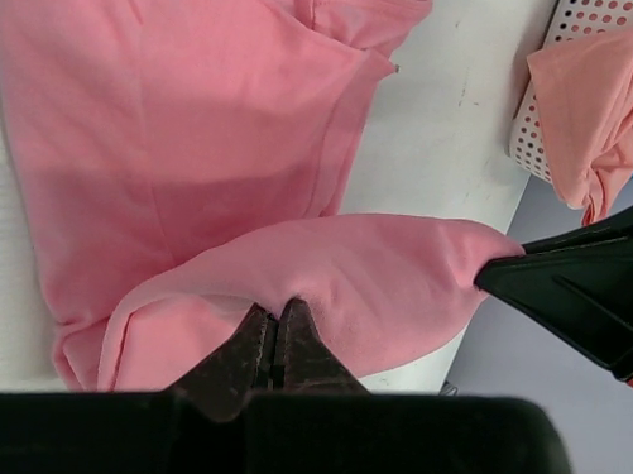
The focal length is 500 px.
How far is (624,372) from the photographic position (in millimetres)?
238

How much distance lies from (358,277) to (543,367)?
66.8 cm

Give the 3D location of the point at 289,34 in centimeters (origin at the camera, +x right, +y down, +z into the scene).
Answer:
(-1.3, -9.7, 24.2)

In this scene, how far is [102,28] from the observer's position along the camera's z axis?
0.181 metres

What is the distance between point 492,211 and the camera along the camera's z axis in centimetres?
61.5

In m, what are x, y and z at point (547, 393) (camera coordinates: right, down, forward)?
(0.351, 0.238, 0.751)

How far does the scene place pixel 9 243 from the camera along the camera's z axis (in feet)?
0.628

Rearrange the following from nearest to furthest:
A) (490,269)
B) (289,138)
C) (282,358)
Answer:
(282,358) → (490,269) → (289,138)

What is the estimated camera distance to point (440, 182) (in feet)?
1.534

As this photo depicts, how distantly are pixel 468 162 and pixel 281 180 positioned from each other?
27.4 cm

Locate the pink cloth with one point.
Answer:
(324, 288)

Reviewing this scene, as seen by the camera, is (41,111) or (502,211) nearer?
(41,111)

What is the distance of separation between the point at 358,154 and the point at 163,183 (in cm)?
15.8

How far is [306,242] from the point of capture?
19.2cm

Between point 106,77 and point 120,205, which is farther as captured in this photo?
point 120,205

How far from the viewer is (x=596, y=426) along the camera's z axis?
71.2 centimetres

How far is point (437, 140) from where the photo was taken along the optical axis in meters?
0.427
